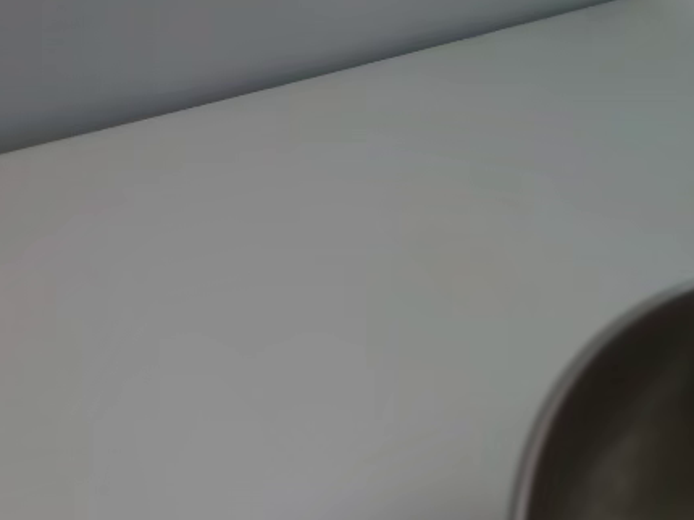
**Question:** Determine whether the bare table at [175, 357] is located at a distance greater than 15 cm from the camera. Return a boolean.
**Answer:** true

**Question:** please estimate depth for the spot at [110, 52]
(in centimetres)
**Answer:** 38.3 cm

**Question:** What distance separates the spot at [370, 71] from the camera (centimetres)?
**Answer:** 46.2 cm

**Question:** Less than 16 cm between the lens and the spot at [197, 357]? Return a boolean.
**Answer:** false

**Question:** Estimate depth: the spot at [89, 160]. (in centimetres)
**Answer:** 38.1 cm

